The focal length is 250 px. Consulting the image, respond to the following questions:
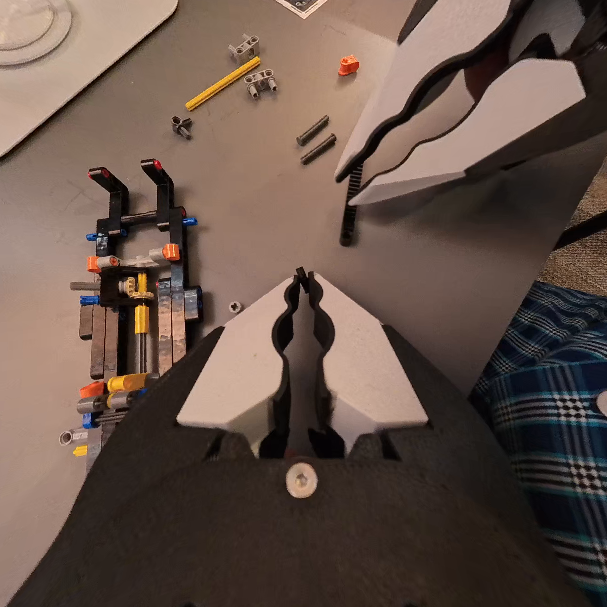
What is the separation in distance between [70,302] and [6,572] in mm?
142

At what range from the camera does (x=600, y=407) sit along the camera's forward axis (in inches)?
3.24

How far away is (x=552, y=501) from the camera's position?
0.08 metres

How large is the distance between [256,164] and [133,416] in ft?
0.59

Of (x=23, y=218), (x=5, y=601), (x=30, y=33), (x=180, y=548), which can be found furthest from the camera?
(x=30, y=33)

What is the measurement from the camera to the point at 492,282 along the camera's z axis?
6.57 inches

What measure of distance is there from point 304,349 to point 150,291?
107 mm

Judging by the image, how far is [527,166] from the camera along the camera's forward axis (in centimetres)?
18.6

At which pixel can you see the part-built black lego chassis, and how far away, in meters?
(137, 295), 0.151 meters

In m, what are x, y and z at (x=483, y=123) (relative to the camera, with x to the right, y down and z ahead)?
(0.077, -0.077, 0.109)

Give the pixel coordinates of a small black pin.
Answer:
(300, 272)

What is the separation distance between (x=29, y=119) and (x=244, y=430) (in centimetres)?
28.3

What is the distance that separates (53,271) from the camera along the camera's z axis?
167 mm

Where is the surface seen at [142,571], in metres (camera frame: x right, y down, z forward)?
(-0.025, 0.041, 0.039)

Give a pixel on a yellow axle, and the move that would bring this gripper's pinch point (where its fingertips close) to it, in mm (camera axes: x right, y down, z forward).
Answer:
(223, 83), offset (-62, -155, 46)

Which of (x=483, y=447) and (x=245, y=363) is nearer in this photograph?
(x=483, y=447)

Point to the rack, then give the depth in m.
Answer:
(348, 223), 0.170 m

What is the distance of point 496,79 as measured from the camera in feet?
0.34

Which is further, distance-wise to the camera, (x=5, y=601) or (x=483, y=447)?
(x=5, y=601)

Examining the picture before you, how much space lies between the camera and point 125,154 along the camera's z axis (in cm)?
18.8

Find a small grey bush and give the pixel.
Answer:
(235, 307)

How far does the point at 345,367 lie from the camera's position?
78 millimetres
